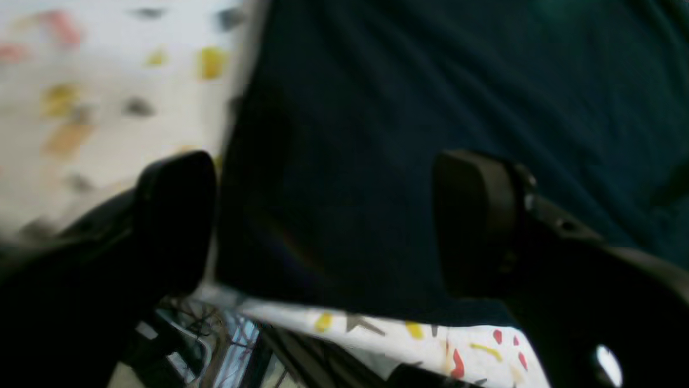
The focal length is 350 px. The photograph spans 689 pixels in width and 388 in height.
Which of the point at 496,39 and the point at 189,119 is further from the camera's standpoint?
the point at 496,39

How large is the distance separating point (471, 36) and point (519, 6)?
0.063m

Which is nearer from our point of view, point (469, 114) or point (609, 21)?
point (469, 114)

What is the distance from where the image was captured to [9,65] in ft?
0.351

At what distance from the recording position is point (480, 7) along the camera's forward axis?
0.744ft

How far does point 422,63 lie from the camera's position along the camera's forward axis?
195mm

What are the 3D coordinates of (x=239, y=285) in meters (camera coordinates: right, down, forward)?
(-0.042, 0.037, 0.137)

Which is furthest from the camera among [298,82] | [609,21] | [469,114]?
[609,21]

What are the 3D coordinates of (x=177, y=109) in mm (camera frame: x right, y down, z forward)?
(-66, -33, 132)

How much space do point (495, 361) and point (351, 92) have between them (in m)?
0.173

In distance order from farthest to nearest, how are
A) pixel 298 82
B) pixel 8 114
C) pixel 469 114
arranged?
pixel 469 114 → pixel 298 82 → pixel 8 114

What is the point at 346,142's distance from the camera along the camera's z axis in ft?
0.555

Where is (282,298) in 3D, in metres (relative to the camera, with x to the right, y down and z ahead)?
(-0.026, 0.044, 0.146)

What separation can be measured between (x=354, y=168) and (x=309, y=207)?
3.0cm

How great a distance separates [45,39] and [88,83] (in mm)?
19

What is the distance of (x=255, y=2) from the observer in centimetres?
14.9

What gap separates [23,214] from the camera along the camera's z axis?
10.6cm

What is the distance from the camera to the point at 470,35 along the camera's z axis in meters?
0.217

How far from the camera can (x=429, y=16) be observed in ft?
0.648

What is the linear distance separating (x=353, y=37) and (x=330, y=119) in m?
0.045

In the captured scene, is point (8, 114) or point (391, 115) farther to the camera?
point (391, 115)

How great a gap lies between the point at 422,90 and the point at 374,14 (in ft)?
0.155

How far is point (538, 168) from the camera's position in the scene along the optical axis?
239mm
